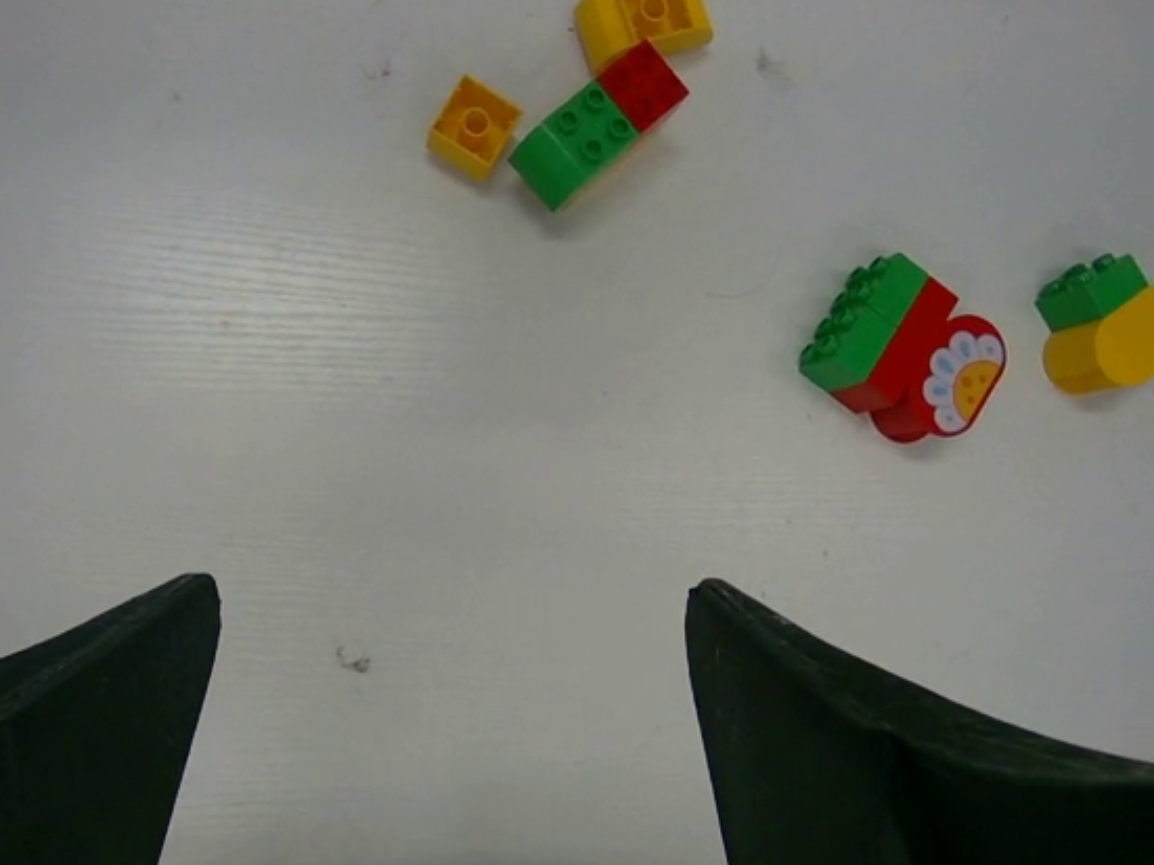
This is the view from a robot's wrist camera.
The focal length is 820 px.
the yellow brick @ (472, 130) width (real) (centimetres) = 3
